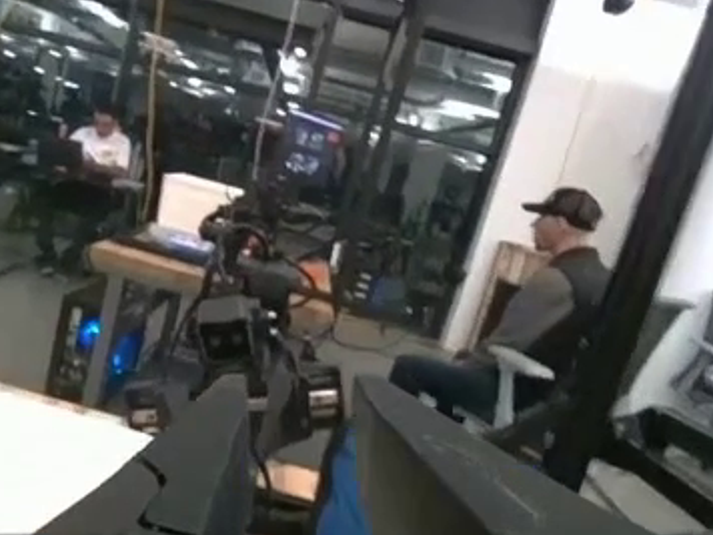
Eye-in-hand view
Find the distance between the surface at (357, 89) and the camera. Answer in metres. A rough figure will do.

It's roughly 4.08 m from the lens.

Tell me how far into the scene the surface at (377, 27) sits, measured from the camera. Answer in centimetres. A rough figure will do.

403 cm from the camera.

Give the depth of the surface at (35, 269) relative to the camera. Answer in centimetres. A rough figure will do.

Looks like 406 cm.

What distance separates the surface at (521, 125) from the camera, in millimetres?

It's 4239 mm away.

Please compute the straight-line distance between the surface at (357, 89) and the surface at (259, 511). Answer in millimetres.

Around 3650 mm, point to point.

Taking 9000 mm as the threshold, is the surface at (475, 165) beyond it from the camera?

No.

